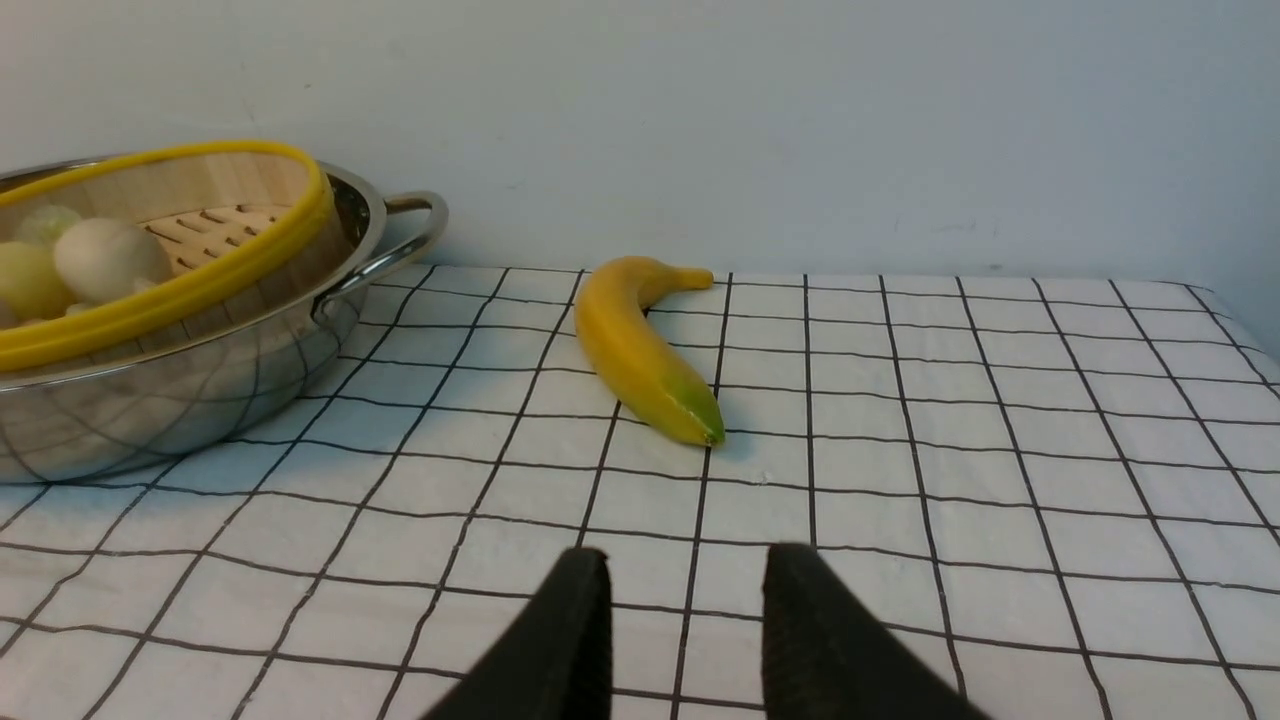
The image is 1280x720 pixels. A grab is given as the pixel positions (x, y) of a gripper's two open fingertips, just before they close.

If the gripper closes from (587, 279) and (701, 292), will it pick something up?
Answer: No

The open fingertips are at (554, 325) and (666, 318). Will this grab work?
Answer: Yes

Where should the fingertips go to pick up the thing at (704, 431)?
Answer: [[538, 352], [691, 352]]

